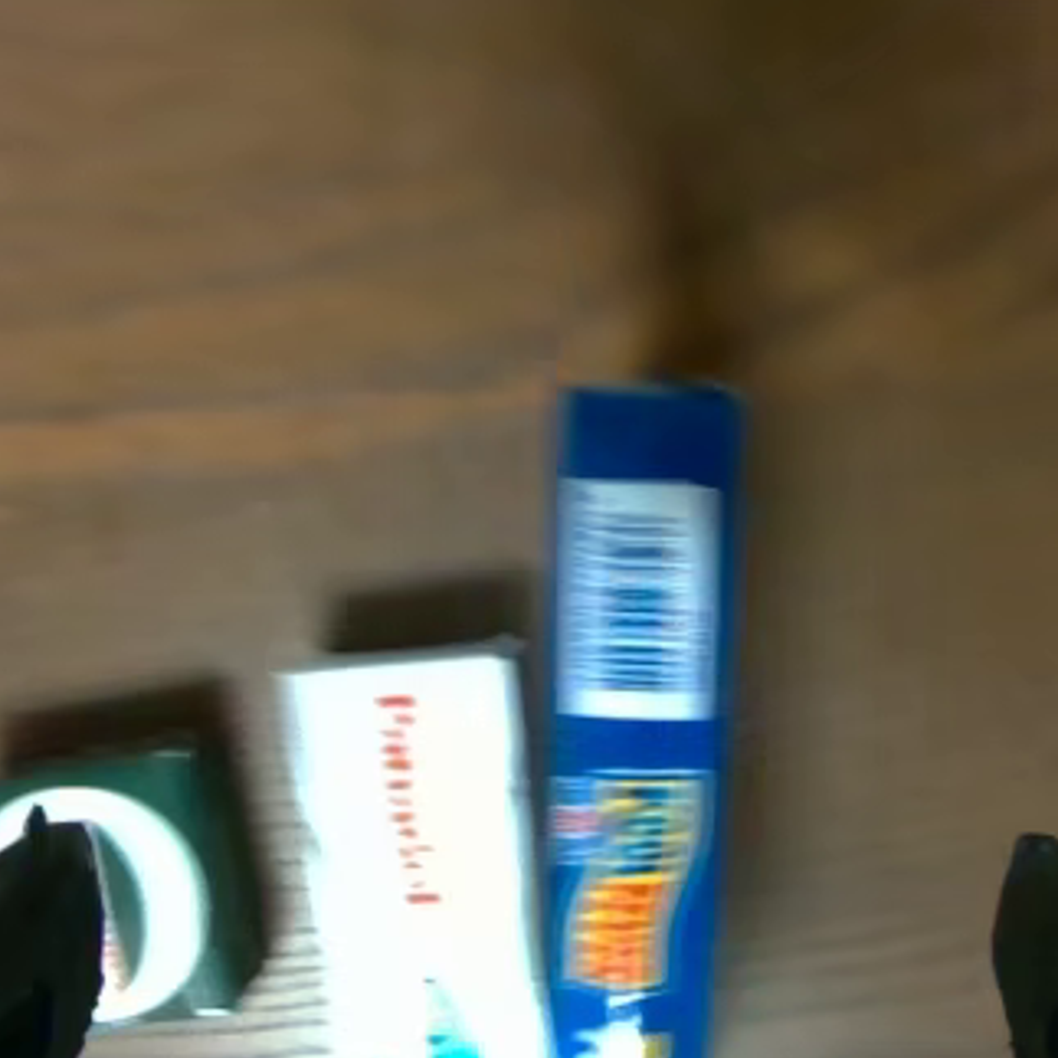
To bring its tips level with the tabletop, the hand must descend 0.162 metres.
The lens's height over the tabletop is 0.254 metres.
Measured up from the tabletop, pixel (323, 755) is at 0.028 metres.
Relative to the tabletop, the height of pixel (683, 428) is 0.100 metres.
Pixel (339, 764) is 0.028 metres above the tabletop.
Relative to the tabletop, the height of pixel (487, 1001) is 0.029 metres.
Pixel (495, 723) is 0.029 metres above the tabletop.
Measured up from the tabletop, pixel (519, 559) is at 0.000 metres.
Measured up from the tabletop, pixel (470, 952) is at 0.029 metres.
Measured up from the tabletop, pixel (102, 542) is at 0.000 metres.
